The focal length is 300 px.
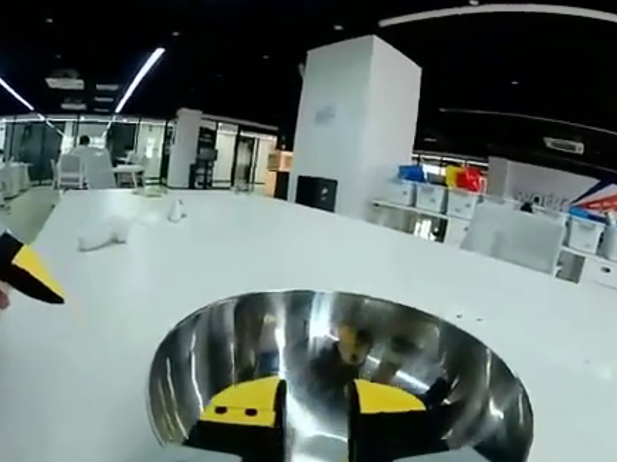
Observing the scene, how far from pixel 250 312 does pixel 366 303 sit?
0.09m

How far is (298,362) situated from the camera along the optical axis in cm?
19.4

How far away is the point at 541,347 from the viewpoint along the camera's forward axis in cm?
31.4

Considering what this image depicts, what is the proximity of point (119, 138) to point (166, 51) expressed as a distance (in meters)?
2.82

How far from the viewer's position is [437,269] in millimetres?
677

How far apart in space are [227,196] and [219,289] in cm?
125.1

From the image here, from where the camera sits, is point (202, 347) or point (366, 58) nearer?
point (202, 347)

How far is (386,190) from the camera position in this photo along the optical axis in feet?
9.05

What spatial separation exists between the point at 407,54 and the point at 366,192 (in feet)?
6.13

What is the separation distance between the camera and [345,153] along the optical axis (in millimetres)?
2875

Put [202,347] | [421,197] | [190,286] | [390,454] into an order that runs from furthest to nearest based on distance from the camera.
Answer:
[421,197] → [190,286] → [202,347] → [390,454]

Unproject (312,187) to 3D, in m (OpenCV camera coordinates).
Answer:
(0.042, -0.426, 2.930)

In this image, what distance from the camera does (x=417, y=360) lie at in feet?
0.57

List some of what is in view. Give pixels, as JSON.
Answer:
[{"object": "long white table", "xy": [586, 347]}]

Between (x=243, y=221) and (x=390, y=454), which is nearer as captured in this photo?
(x=390, y=454)

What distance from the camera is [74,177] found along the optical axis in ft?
11.82

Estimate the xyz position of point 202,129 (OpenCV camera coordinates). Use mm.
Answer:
(-2193, -2095, 5657)

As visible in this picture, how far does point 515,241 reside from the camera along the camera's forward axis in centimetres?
116.1
